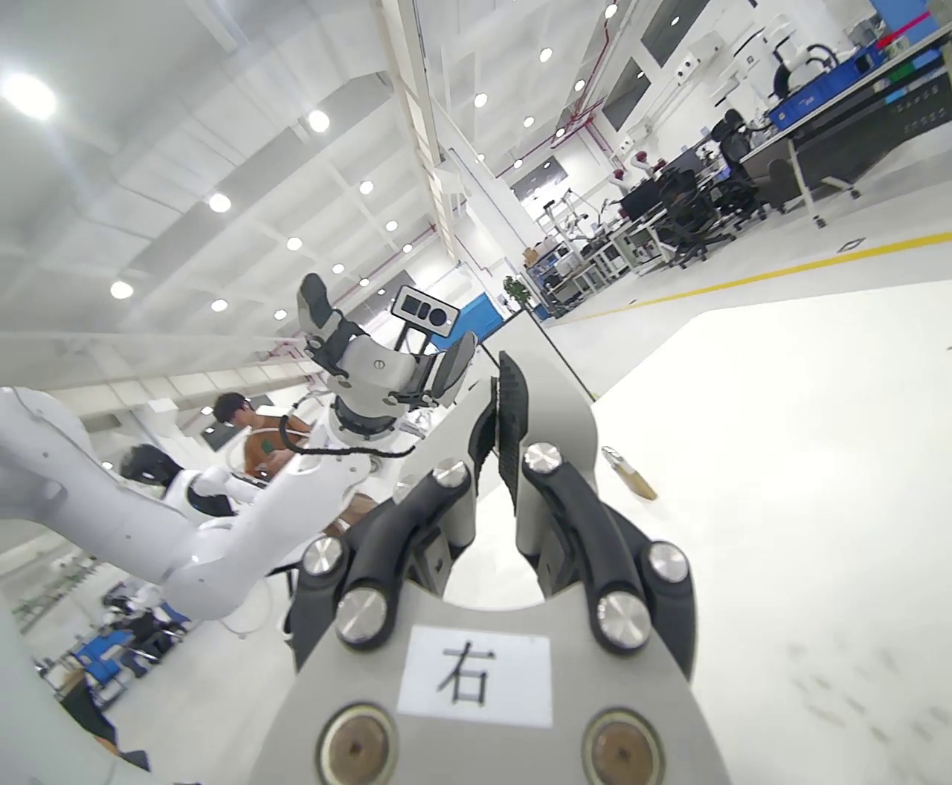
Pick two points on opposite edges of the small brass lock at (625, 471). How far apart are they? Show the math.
Actual span: about 6.7 cm
Opposite edges: (604, 446), (650, 500)
Span in the image = sqrt((650 - 604)^2 + (500 - 446)^2) = 71 px
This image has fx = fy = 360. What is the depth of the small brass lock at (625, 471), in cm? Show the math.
Distance = focal length * actual span / span in the image = 360 * 6.7 / 71 = 34.0 cm
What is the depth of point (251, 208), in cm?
396.0
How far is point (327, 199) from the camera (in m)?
4.749
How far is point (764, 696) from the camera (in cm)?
16.5
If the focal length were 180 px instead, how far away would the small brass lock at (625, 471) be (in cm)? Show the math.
Distance = focal length * actual span / span in the image = 180 * 6.7 / 71 = 17.0 cm
